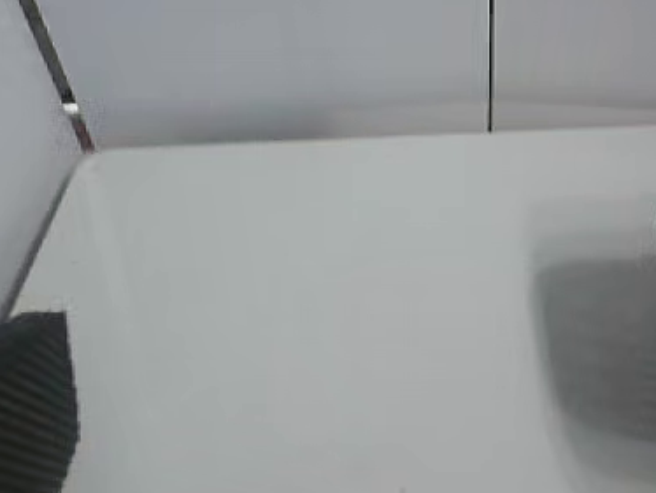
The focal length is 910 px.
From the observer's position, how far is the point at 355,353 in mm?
503

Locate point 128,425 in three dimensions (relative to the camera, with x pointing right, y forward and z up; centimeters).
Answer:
(-10.0, 48.3, -9.0)

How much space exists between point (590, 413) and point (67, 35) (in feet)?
1.525

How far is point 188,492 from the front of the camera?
1.501 feet

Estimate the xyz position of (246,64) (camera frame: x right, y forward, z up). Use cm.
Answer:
(-6.3, 69.6, 14.1)

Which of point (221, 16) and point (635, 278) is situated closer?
point (635, 278)

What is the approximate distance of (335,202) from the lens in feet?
1.888

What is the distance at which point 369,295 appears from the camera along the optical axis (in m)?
0.528

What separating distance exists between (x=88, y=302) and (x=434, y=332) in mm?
198

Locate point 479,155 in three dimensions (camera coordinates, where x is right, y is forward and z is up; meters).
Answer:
(0.101, 0.596, 0.060)

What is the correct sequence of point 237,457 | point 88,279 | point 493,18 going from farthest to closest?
point 493,18
point 88,279
point 237,457

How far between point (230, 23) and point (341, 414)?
0.327 m

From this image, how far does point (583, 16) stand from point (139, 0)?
0.325 m

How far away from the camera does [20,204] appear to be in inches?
25.57

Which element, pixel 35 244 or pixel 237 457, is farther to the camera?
pixel 35 244

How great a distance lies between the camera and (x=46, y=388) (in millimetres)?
110

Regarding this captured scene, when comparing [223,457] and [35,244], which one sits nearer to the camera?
[223,457]

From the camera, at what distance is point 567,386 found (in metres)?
0.481

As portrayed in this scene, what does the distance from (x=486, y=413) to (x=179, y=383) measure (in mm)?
162

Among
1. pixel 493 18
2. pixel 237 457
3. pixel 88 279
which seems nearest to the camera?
pixel 237 457

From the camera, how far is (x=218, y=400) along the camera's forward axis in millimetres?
489

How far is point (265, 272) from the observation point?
0.543 m

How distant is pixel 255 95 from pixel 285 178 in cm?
13.5
